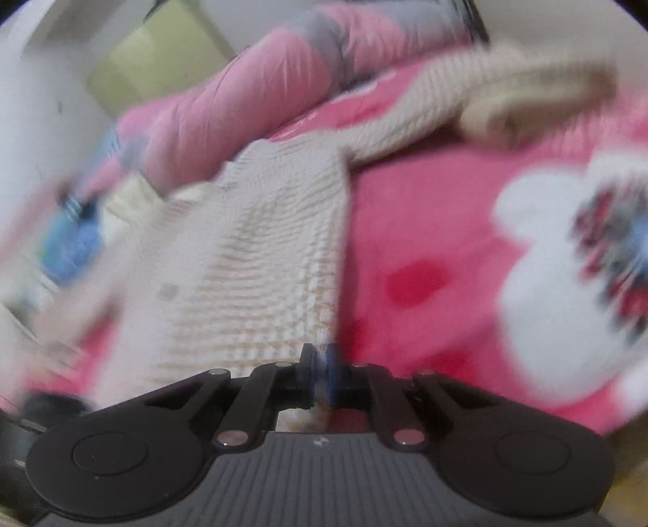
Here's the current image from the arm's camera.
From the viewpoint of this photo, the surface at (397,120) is 33.6 centimeters away.
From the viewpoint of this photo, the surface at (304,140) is 51.3 centimeters away.
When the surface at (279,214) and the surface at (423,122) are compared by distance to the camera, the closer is the surface at (423,122).
